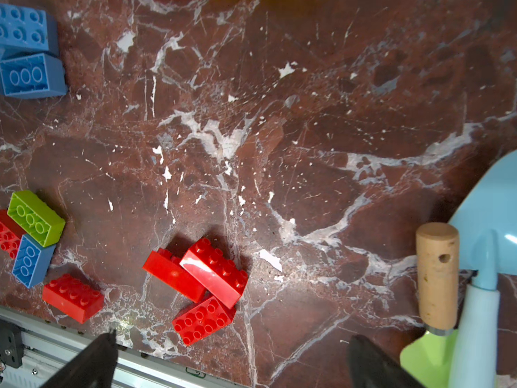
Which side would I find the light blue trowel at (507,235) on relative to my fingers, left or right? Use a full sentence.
To bring the tool in line with the light blue trowel at (507,235), nudge it right.
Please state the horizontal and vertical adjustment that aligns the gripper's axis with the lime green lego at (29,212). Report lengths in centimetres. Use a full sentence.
The in-plane displacement from the gripper axis to the lime green lego at (29,212) amounts to 24 centimetres left and 4 centimetres down.
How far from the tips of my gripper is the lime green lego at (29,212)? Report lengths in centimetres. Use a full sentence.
From the end effector fingertips to the lime green lego at (29,212) it is 31 centimetres.
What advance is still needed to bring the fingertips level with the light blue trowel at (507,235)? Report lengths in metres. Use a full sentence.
Projected onto the approach axis, the distance from the fingertips to the light blue trowel at (507,235) comes to 0.08 metres.
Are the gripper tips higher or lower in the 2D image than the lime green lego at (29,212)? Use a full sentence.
In the 2D image, the gripper tips appear lower than the lime green lego at (29,212).
